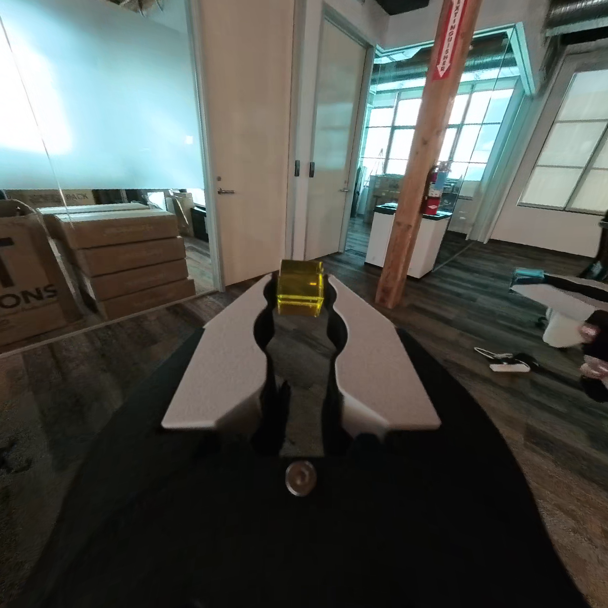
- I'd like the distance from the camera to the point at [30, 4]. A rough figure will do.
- 1.2 m
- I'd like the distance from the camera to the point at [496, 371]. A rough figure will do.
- 1.8 m
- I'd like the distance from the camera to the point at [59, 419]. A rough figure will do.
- 1.2 m
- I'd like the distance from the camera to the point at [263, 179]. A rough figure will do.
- 2.5 m
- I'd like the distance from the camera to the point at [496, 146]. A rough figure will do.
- 4.8 m
